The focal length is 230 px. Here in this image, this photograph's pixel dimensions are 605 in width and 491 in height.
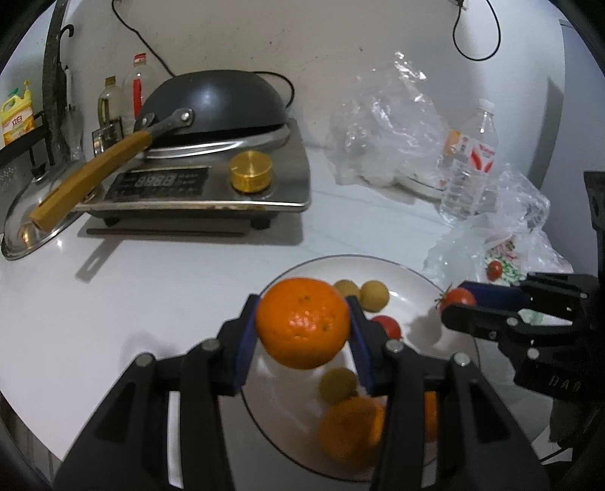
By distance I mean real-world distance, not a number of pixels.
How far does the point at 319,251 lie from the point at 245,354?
181mm

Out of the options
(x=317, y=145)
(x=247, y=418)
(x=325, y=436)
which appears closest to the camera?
(x=325, y=436)

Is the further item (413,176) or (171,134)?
(413,176)

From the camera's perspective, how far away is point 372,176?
0.40 metres

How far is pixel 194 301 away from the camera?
0.18 m

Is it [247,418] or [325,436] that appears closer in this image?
[325,436]

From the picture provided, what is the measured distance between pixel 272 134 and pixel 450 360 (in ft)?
1.08

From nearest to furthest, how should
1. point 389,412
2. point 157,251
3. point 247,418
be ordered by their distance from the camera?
1. point 389,412
2. point 247,418
3. point 157,251

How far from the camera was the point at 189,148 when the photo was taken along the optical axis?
0.24 meters

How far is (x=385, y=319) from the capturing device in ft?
0.50

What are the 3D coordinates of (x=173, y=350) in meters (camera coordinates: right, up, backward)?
(-0.097, -0.082, -0.144)

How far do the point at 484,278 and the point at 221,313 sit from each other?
0.795 ft

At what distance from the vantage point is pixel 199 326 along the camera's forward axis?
0.17m

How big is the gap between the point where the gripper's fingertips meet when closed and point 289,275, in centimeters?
4.9

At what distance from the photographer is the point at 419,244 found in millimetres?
284

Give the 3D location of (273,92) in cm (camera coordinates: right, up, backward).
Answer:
(-5.0, 28.4, -36.6)

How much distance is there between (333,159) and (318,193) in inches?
4.26

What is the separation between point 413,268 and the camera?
9.65 inches

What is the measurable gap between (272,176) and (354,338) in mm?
175

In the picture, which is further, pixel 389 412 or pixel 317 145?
pixel 317 145

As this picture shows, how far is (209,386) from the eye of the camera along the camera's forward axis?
0.187 ft

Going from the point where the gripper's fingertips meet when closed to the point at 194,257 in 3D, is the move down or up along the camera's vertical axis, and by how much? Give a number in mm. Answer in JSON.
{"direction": "up", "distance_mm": 21}

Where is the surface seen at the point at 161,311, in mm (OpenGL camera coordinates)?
(-120, -59, -169)

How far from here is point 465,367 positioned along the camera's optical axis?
57mm

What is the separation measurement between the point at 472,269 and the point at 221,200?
248mm

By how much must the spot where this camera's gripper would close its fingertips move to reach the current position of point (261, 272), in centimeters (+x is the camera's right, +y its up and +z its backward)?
(-3.7, 0.7, -9.0)

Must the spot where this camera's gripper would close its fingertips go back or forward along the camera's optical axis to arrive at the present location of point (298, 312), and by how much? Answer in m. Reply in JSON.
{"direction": "back", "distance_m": 0.041}
